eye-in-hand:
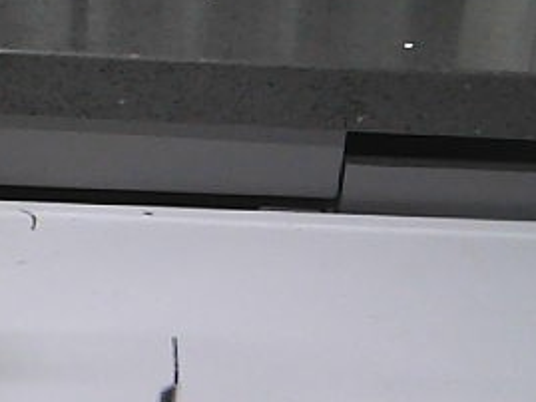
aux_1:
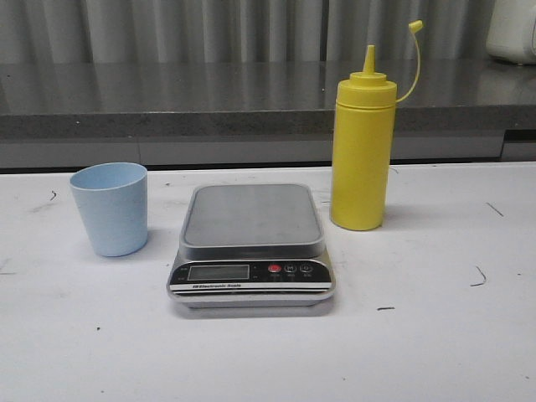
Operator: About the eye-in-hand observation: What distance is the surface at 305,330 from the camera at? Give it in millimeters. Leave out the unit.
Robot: 486
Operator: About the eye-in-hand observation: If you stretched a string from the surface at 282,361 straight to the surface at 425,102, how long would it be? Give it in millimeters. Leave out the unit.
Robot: 194
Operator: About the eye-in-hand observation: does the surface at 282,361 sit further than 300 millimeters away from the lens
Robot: Yes.
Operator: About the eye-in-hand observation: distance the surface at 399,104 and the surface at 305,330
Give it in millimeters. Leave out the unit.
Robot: 160
